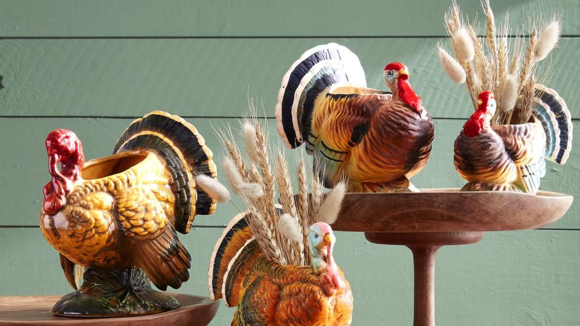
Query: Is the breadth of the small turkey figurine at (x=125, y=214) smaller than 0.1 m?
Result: No
